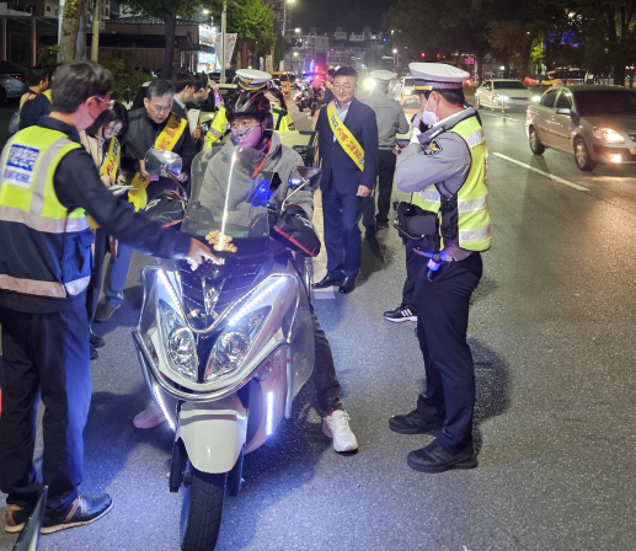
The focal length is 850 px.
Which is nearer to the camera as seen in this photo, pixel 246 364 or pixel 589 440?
pixel 246 364

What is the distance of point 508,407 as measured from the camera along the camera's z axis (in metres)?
5.13

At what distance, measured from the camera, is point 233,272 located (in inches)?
144

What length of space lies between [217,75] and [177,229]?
46511 millimetres

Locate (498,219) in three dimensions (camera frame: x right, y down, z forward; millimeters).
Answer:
(2499, -774, 11750)

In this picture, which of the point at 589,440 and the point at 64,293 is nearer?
the point at 64,293

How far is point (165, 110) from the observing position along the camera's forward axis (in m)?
6.76

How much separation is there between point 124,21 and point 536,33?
32708mm

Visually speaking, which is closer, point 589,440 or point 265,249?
point 265,249

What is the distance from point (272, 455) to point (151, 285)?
1164 millimetres

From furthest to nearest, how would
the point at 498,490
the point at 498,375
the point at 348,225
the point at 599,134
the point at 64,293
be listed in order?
the point at 599,134, the point at 348,225, the point at 498,375, the point at 498,490, the point at 64,293

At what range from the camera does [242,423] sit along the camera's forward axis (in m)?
3.41

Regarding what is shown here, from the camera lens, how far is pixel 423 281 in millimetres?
4395

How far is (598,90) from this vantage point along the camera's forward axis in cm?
1782

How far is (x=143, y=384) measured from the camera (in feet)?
17.6

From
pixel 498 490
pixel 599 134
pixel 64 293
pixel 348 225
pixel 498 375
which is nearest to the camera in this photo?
pixel 64 293

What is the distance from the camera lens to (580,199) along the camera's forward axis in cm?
1325

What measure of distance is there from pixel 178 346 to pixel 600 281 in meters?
5.85

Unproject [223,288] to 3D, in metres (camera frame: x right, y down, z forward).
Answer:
(-0.40, 0.06, 3.61)

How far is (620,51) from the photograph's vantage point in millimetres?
39128

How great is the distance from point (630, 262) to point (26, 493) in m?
7.15

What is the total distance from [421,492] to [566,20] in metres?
60.6

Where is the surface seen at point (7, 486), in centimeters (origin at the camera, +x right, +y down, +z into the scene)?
(-132, 90, 360)
